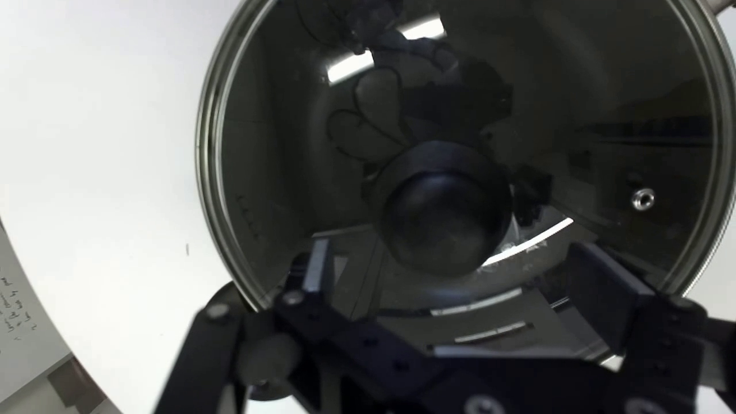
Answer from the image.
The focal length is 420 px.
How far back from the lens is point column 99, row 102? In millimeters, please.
The depth is 360 mm.
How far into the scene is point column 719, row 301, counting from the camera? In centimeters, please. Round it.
Looks like 32 cm.
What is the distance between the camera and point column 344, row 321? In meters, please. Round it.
Its depth is about 0.10 m.
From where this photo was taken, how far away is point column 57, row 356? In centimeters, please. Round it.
That's 144 cm.
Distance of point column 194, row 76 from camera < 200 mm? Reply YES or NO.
NO
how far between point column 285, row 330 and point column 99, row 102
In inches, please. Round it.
Estimated: 14 in.
